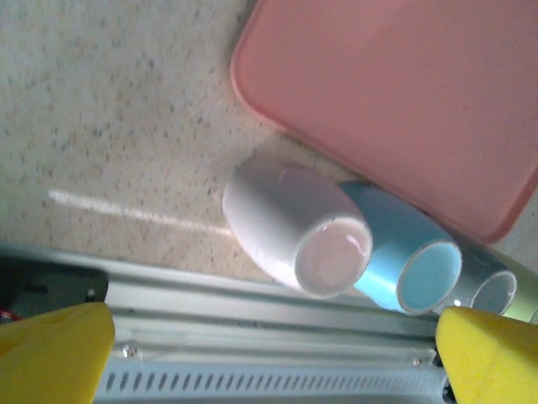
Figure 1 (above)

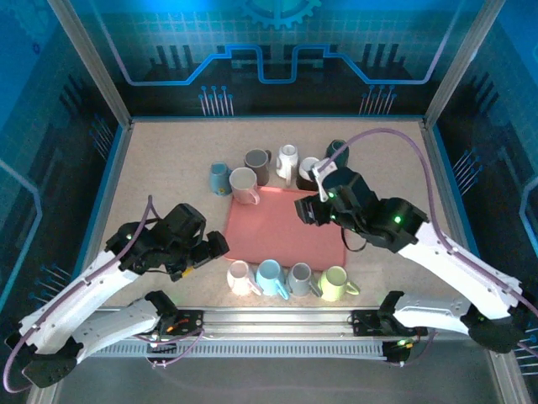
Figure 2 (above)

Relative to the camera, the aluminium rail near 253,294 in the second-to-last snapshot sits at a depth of 29.8 centimeters.
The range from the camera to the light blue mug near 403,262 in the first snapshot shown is 20.8 centimeters.
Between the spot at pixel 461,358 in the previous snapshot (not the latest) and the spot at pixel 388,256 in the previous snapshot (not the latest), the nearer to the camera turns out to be the spot at pixel 461,358 in the previous snapshot (not the latest).
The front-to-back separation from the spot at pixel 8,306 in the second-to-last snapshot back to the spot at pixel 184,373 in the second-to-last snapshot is 7.8 centimeters.
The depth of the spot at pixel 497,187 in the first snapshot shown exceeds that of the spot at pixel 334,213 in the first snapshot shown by 19.0 centimeters.
